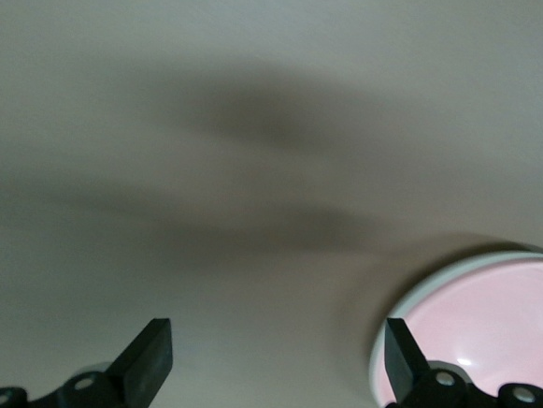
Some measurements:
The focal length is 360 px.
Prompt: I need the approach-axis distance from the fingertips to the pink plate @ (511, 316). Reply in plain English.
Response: Moving straight along its axis, the tool tip reaches the level of the pink plate after 11.8 centimeters.

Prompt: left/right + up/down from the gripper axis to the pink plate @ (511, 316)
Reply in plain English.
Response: The alignment correction needed for the pink plate @ (511, 316) in the tool frame is 17.7 centimeters right and 5.0 centimeters down.

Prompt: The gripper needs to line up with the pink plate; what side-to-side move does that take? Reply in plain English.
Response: The left/right displacement of the pink plate relative to the tool tip is 17.7 centimeters right.

